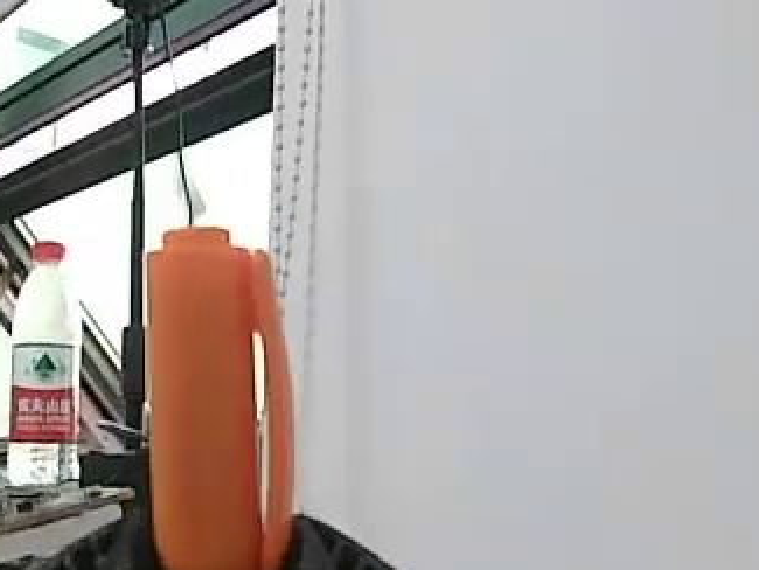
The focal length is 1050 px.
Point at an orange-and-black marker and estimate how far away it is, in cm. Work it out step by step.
Position in the image: (211, 300)
Edge pixels: (163, 564), (282, 561)
Apparent size = sqrt((282 - 163)^2 + (564 - 561)^2) = 119 px
Actual size: about 1.4 cm
Depth = focal length * actual size / apparent size = 1050 * 1.4 / 119 = 12.4 cm
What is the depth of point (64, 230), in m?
1.371
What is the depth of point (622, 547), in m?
0.489
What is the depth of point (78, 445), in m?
0.984
